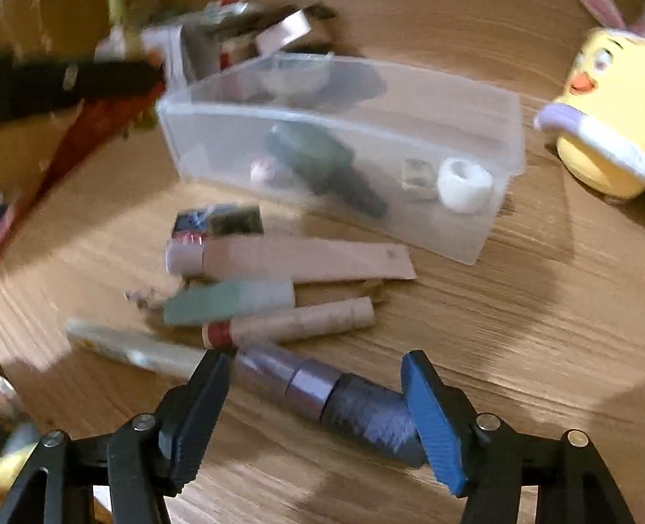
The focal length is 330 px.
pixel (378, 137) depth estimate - 0.159 m
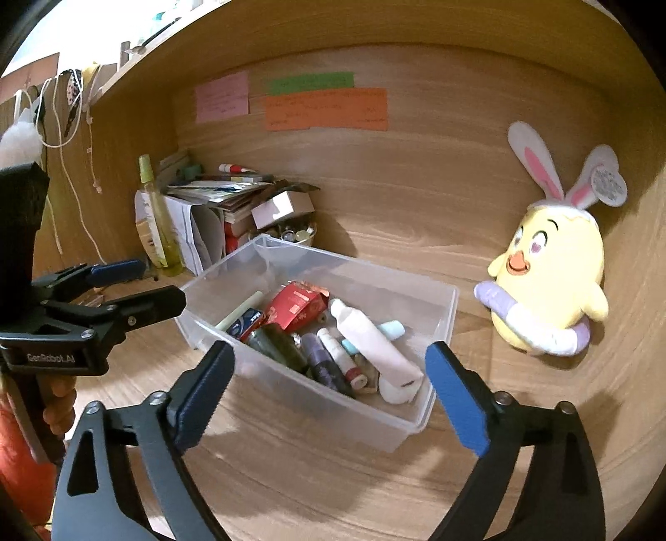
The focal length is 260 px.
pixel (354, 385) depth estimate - 0.211 m
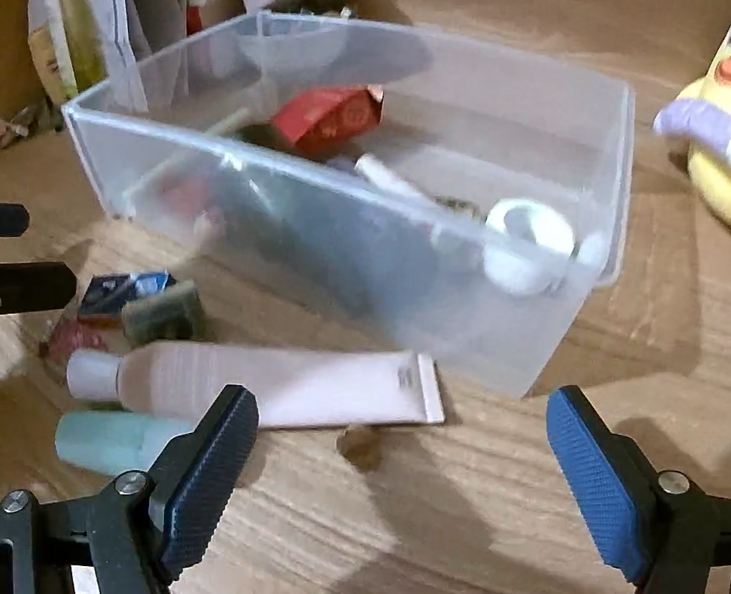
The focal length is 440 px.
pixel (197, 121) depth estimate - 0.262 m
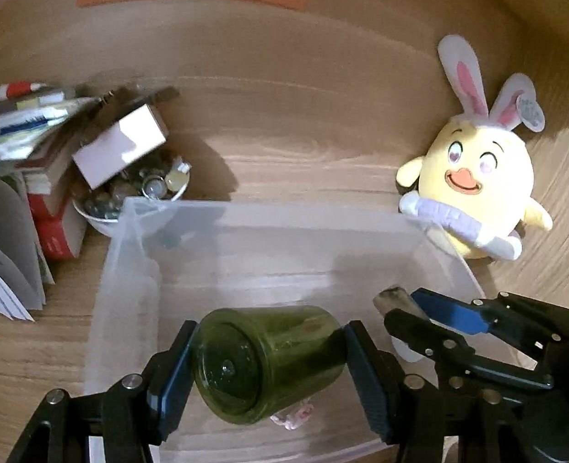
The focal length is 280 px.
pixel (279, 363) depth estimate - 0.083 m
